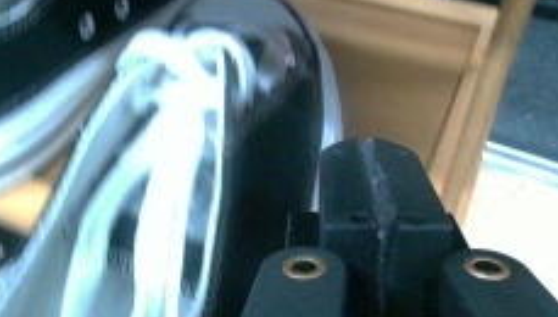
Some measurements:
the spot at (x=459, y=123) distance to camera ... 9.5 in
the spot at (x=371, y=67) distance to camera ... 11.0 in
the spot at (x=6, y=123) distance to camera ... 8.3 in
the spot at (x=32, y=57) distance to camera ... 8.5 in
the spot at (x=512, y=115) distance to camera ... 53.3 in
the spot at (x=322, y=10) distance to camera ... 12.4 in
